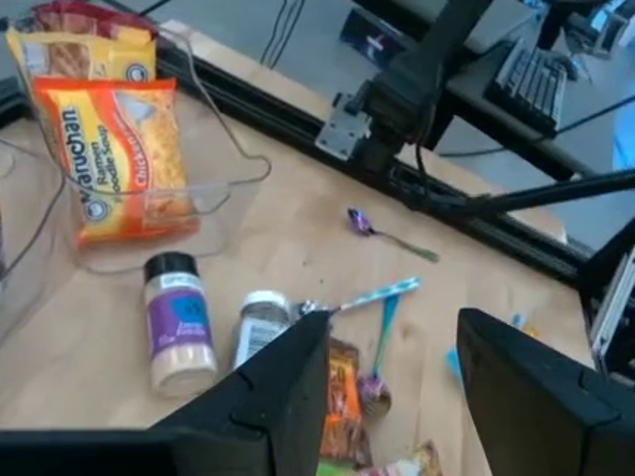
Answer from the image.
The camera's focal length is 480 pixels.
### distance from camera to point (535, 344)? Round it.
8 centimetres

### how far past point (353, 448) is point (27, 232), depth-wise
Round it.
6 centimetres

### the camera and point (471, 460) more than 30 centimetres apart?
yes

